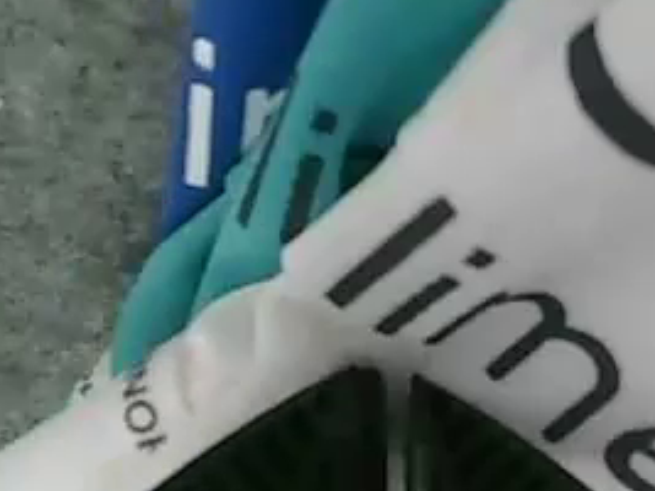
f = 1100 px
Taking depth into account, the point at (x=79, y=347) and the point at (x=558, y=136) are 9 centimeters apart.
Seen from the camera, the point at (x=383, y=84) lies at a depth of 12 centimeters.
From the lens, the point at (x=79, y=347) is about 18 centimeters away.
The z-distance from the camera to the point at (x=42, y=170) is 16 centimeters.
The point at (x=195, y=106) and the point at (x=42, y=170) sit about 5 centimeters from each other.
The depth at the point at (x=558, y=136) is 11 centimeters.
